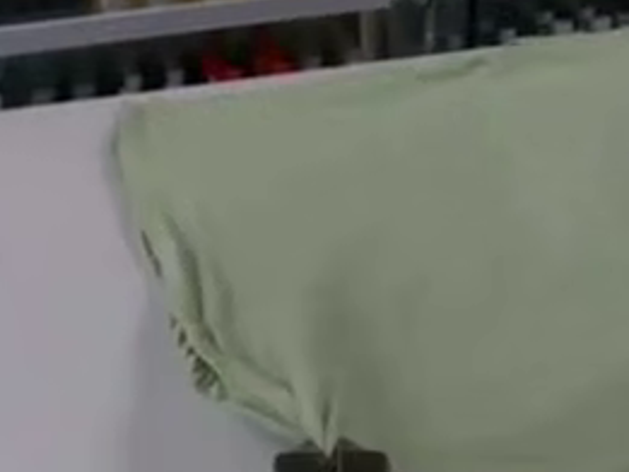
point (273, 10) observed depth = 44.7 in
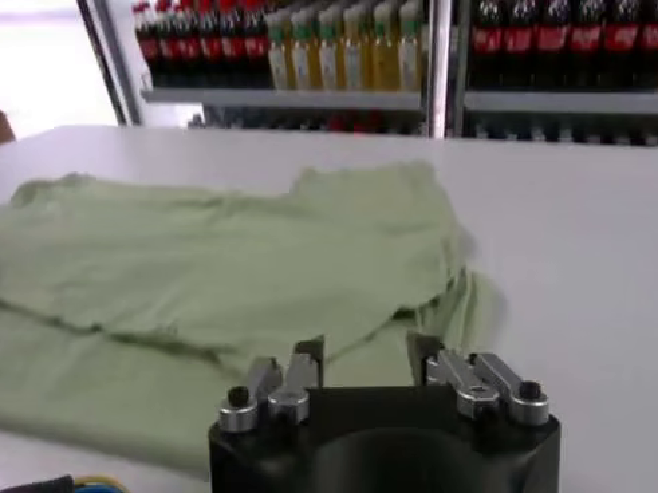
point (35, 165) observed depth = 28.1 in
